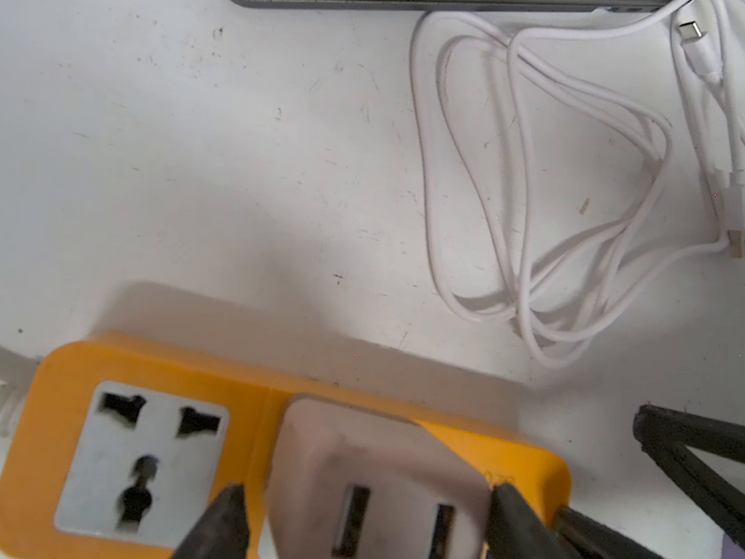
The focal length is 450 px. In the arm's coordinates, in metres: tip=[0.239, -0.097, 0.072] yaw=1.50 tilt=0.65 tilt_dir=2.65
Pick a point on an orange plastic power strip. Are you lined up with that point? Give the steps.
Orange plastic power strip: pixel (35, 447)
Where the gripper would land if lowered vertically: (360, 506)
Offset right in the picture ≈ -0.071 m
Offset up in the picture ≈ 0.008 m
Picture right, in the arm's axes = (cos(yaw), sin(yaw)) = (cos(1.50), sin(1.50)) = (0.071, 0.997)
Picture up, in the arm's axes = (-sin(yaw), cos(yaw)) = (-0.997, 0.071)
Move = offset right × picture right + offset up × picture up = -0.071 × (0.071, 0.997) + 0.008 × (-0.997, 0.071) = (-0.013, -0.070) m
Goal = tip + move = (0.239, -0.097) + (-0.013, -0.070) = (0.226, -0.167) m
Distance to move = √((-0.013)² + (-0.070)²) = 0.071 m
Lined up (within 0.02 m)? 0.071 ≥ 0.02, so no
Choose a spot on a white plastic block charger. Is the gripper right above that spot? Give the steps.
White plastic block charger: pixel (374, 484)
Where the gripper would land if lowered vertically: (360, 506)
Offset right in the picture ≈ -0.002 m
Offset up in the picture ≈ 0.009 m
Picture right, in the arm's axes = (cos(yaw), sin(yaw)) = (cos(1.50), sin(1.50)) = (0.071, 0.997)
Picture up, in the arm's axes = (-sin(yaw), cos(yaw)) = (-0.997, 0.071)
Move = offset right × picture right + offset up × picture up = -0.002 × (0.071, 0.997) + 0.009 × (-0.997, 0.071) = (-0.009, -0.001) m
Goal = tip + move = (0.239, -0.097) + (-0.009, -0.001) = (0.230, -0.098) m
Distance to move = √((-0.009)² + (-0.001)²) = 0.009 m
Lined up (within 0.02 m)? 0.009 < 0.02, so yes
